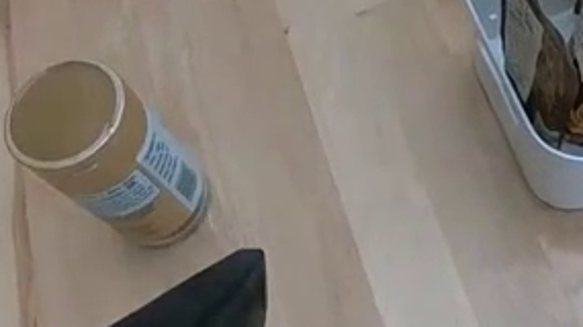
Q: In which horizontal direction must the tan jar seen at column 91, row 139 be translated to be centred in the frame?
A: right
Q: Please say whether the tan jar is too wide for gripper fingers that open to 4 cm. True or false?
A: true
